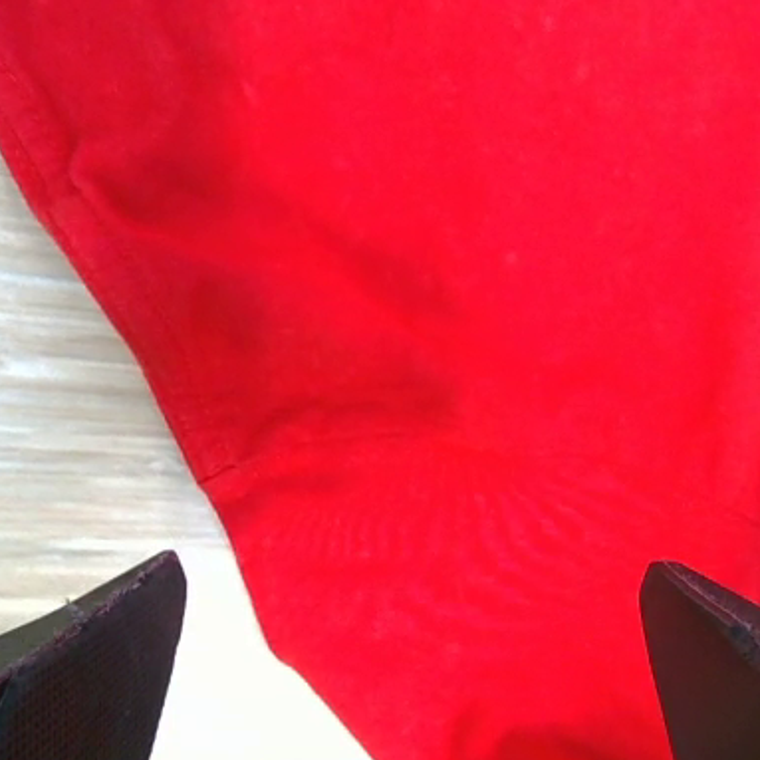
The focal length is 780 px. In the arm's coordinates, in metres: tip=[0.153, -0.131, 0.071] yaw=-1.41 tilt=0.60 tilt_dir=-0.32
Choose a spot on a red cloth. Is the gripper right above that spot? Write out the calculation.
Red cloth: pixel (510, 302)
Spot straight below the gripper: (351, 472)
Gap right in the picture: about 0.042 m
Gap up in the picture: about 0.043 m
Picture right, in the arm's axes = (cos(yaw), sin(yaw)) = (cos(-1.41), sin(-1.41)) = (0.160, -0.987)
Picture up, in the arm's axes = (-sin(yaw), cos(yaw)) = (0.987, 0.160)
Move = gap right * picture right + gap up * picture up = 0.042 * (0.160, -0.987) + 0.043 * (0.987, 0.160) = (0.049, -0.035) m
Target = tip + move = (0.153, -0.131) + (0.049, -0.035) = (0.202, -0.166) m
Distance to move = sqrt(0.049^2 + (-0.035)^2) = 0.060 m
Lined up (within 0.02 m)? 0.060 >= 0.02, so no
